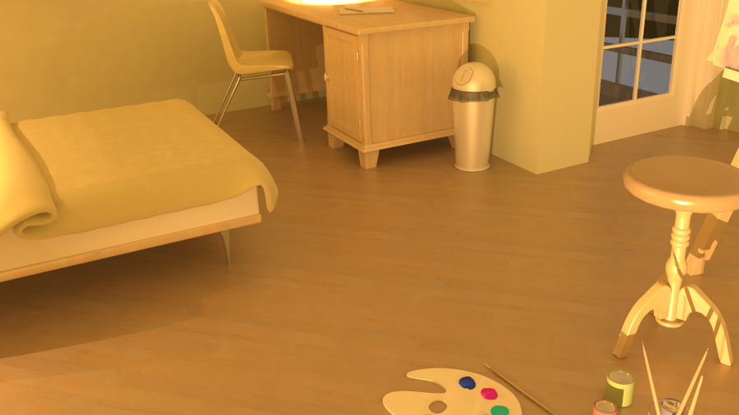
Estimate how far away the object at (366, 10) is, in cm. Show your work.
Endpoints: (338, 11), (394, 9)
True size: about 30.5 cm
Apparent size = sqrt((394 - 338)^2 + (11 - 9)^2) = 56 px
Focal length: about 730 px
Distance = focal length * true size / apparent size = 730 * 30.5 / 56 = 397.6 cm
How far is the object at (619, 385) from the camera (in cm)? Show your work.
Endpoints: (619, 368), (619, 406)
True size: about 10.2 cm
Apparent size = 406 - 368 = 38 px
Distance = focal length * true size / apparent size = 730 * 10.2 / 38 = 195.9 cm
